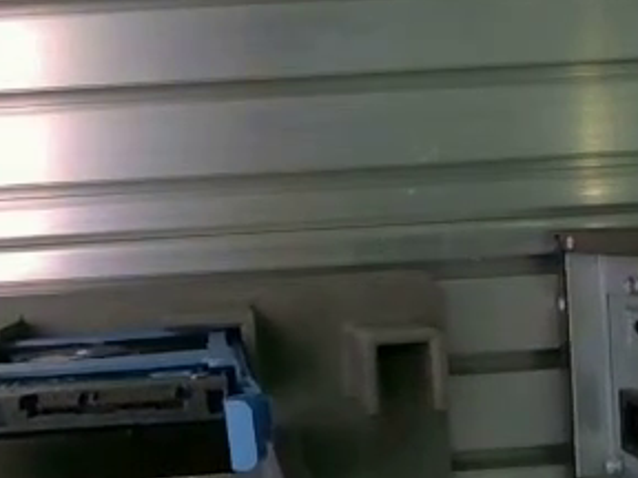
<question>From where the camera is, is the spot at <588, 291> the more distant one compared to the disk at <89, 432>? Answer yes or no.</question>
<answer>Yes</answer>
<question>What is the direct line distance between the ribbed metal table at <278, 1> and the disk at <89, 432>? I need it in centimetres. Number only.</question>
<answer>21.7</answer>
<question>what depth is the ribbed metal table at <278, 1> at
I need it in centimetres. Number only.</question>
<answer>36.2</answer>
<question>What's the range from the camera to the grey moulded fixture at <322, 335>? I need it in centimetres. Number only.</question>
<answer>36.1</answer>
<question>what is distance of the spot at <390, 357> to the camera
I need it in centimetres. Number only.</question>
<answer>35.2</answer>
